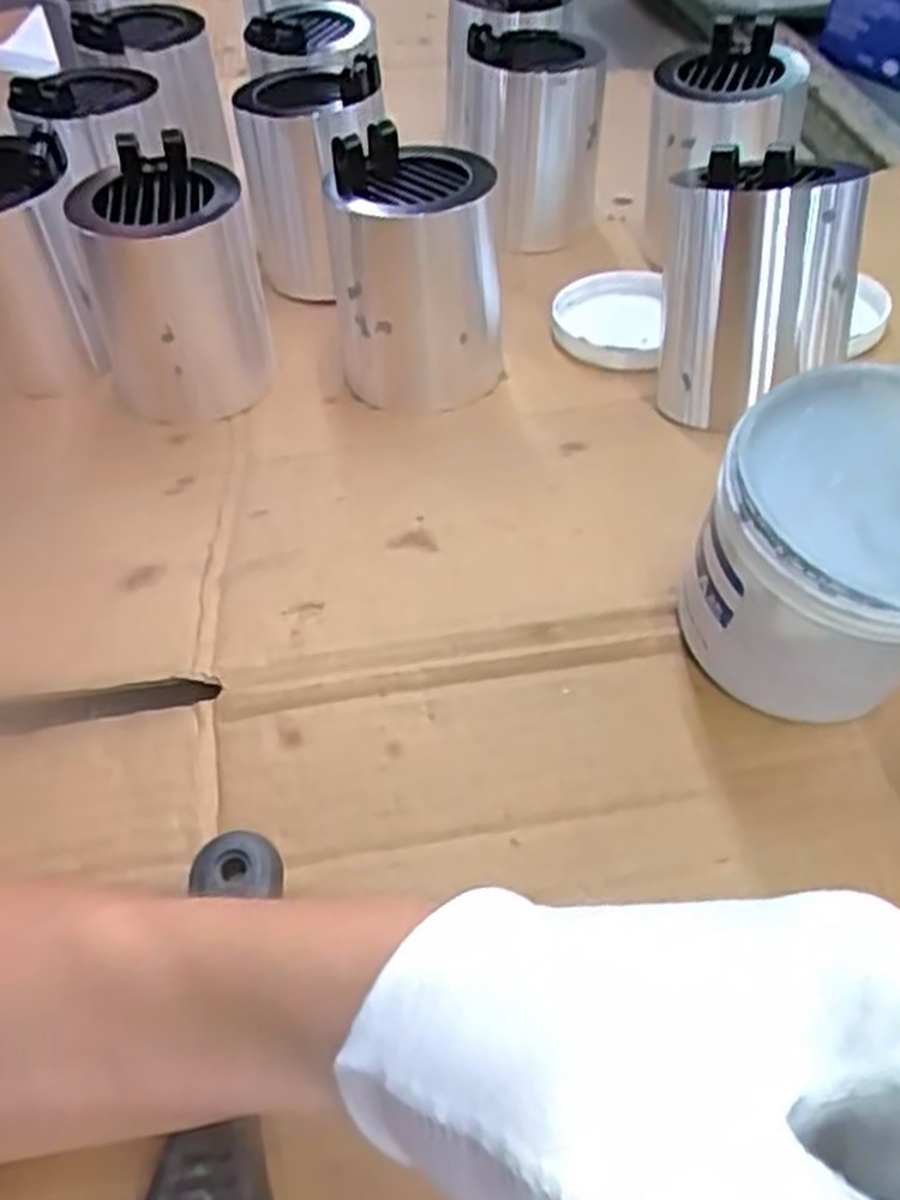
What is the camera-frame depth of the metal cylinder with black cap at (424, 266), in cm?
49.5
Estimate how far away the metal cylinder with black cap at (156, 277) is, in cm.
49.5
